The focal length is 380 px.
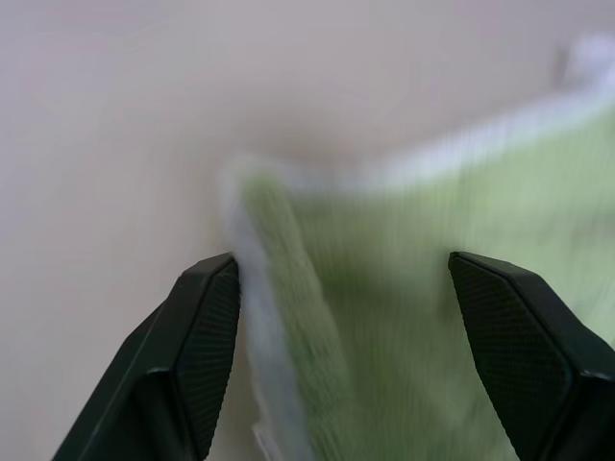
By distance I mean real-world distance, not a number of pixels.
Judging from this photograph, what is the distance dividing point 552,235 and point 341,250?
6.1 cm

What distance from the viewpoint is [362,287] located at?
0.302 feet

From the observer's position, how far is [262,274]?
8.4cm

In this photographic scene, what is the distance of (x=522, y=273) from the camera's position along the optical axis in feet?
0.253

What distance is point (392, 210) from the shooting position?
98 mm

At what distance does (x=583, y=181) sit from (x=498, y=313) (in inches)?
2.29

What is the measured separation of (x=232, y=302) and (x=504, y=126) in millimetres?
90

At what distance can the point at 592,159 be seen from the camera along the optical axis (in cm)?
10.8

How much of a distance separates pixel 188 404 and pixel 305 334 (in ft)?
0.098

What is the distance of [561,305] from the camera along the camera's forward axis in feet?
0.223

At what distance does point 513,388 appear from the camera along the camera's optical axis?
0.071m

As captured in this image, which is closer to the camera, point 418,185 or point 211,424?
point 211,424

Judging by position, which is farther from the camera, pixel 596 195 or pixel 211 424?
pixel 596 195

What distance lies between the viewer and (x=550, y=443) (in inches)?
2.45

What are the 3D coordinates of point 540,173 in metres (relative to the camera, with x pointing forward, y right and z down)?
(0.106, 0.066, -0.016)

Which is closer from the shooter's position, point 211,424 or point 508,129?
point 211,424

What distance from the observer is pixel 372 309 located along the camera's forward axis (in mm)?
92

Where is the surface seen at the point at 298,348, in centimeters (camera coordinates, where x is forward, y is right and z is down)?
(8.4, -0.2, 2.6)

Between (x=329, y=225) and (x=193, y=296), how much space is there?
37 millimetres

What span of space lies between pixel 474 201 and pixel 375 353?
0.162ft

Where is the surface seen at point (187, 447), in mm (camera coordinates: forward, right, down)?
(64, -21, 37)
